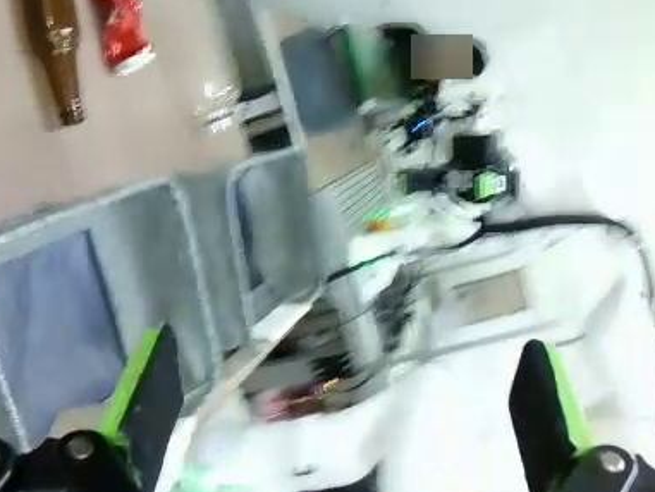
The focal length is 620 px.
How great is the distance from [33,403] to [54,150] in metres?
0.25

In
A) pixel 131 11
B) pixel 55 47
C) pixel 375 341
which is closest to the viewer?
pixel 55 47

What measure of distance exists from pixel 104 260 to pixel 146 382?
0.51m

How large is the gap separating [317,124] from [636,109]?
7.432ft

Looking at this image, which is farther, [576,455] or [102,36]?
[102,36]

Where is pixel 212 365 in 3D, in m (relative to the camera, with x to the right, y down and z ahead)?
(-0.116, 0.122, 0.619)

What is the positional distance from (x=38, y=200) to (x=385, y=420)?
0.56 metres

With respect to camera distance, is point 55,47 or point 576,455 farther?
point 55,47

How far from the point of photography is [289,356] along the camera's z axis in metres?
2.20

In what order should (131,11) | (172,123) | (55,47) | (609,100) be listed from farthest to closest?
(609,100) > (172,123) > (131,11) > (55,47)

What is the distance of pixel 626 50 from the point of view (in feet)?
10.30

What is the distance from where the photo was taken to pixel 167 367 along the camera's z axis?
13.7cm

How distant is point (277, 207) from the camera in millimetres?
953

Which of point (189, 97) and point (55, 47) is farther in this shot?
point (189, 97)

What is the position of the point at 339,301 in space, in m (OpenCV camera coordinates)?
(0.040, 0.186, 2.065)

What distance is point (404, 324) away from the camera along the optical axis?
2307 mm

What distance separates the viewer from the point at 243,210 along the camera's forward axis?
0.94m

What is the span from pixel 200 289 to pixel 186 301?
2.0 centimetres

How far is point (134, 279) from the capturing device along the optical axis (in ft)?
2.00

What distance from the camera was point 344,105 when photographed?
1.91m

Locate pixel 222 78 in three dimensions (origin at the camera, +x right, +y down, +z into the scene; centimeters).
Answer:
(-17.1, -27.3, 98.3)

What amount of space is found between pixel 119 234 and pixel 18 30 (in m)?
0.23

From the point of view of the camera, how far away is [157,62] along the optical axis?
0.79 metres
